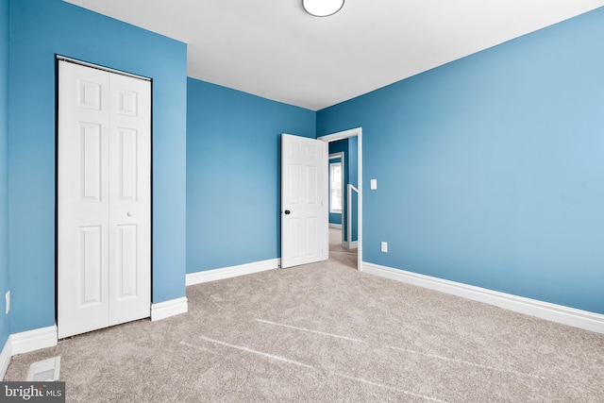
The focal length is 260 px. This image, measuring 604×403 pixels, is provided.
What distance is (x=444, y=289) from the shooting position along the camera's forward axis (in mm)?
2922

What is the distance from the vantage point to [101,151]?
2.07 metres

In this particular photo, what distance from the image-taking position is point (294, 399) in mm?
1358

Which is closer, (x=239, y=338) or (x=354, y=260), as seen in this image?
(x=239, y=338)

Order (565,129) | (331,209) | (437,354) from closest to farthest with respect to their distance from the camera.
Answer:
1. (437,354)
2. (565,129)
3. (331,209)

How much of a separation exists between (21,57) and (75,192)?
0.97 meters

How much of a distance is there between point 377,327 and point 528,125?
7.45 feet

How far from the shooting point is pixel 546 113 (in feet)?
7.48

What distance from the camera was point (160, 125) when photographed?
91.7 inches

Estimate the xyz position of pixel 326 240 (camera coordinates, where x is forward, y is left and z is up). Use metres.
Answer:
(4.48, -0.42, -0.67)

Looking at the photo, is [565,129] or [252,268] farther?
[252,268]

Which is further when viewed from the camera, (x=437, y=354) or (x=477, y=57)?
(x=477, y=57)

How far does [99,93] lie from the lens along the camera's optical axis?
81.0 inches

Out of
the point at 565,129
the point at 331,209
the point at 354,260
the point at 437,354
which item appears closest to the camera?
the point at 437,354

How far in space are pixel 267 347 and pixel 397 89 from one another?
329 centimetres

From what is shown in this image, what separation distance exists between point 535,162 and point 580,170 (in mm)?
295

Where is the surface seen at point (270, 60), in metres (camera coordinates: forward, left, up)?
(2.86, 0.35, 1.55)

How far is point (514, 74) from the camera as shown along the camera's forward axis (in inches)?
96.3

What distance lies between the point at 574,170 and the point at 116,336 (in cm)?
389

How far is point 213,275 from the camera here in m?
3.40

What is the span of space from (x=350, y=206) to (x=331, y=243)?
1086 millimetres

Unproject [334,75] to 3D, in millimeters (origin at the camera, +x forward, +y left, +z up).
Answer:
(3193, -400, 1555)

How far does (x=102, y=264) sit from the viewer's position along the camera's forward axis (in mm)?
2078
